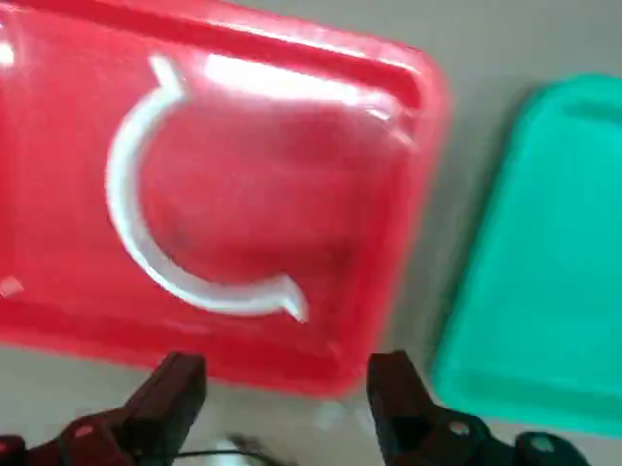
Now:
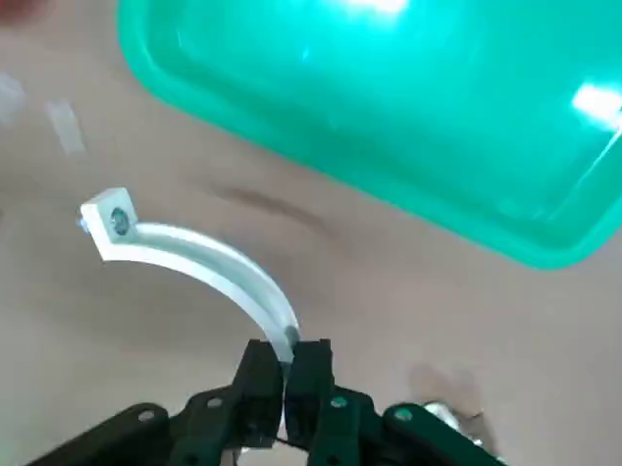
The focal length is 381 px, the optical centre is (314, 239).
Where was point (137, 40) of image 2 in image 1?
[447, 389]
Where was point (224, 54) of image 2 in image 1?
[489, 369]
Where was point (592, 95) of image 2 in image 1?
out of view
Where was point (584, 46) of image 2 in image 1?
out of view
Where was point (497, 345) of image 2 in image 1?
out of view
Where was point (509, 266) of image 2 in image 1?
out of view
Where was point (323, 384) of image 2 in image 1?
on the gripper
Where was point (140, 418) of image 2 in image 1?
on the gripper
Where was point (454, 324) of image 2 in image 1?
out of view
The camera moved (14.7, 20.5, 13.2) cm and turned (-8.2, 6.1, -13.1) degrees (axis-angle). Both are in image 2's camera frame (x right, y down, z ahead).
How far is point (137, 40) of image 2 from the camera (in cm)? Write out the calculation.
Same point in image 1: (447, 389)
Lens distortion: small
Corrected for the turn = (447, 389) rotated by (8.2, -6.1, 13.1) degrees = (370, 346)
Disparity in y = 346 - 40 = 306 px
Pixels from centre = 346 - 239 = 107 px
Depth = (focal length * move down - pixels from centre * move ahead) / disparity = (381 * 20.5 - 107 * 13.2) / 306 = (7810.5 - 1412.4) / 306 = 6398.1 / 306 = 20.9 cm
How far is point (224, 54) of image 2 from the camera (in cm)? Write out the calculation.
Same point in image 1: (489, 369)
Lens distortion: small
Corrected for the turn = (489, 369) rotated by (8.2, -6.1, 13.1) degrees = (411, 336)
Disparity in y = 336 - 54 = 282 px
Pixels from centre = 336 - 239 = 97 px
Depth = (focal length * move down - pixels from centre * move ahead) / disparity = (381 * 20.5 - 97 * 13.2) / 282 = (7810.5 - 1280.4) / 282 = 6530.1 / 282 = 23.2 cm
